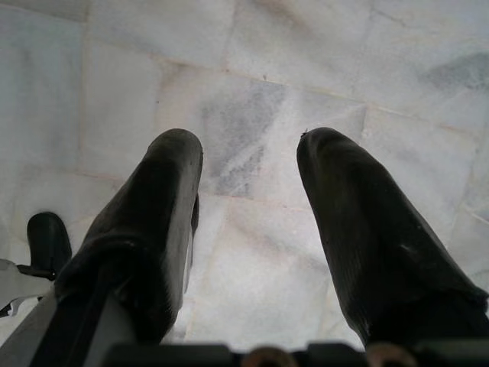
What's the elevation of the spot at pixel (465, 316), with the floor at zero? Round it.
Its height is 58 cm.
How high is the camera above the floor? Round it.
It's 64 cm up.
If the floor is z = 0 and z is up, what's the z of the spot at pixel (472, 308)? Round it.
It's 58 cm up.
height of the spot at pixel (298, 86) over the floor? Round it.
Its height is 0 cm.
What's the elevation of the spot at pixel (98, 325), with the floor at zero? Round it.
It's 58 cm up.
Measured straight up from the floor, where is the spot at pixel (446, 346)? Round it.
It's 59 cm up.
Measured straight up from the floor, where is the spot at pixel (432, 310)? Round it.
Its height is 58 cm.
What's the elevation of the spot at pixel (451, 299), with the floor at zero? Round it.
Its height is 58 cm.
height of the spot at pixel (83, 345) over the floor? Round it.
Its height is 58 cm.
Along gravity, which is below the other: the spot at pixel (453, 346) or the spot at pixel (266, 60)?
It's the spot at pixel (266, 60).
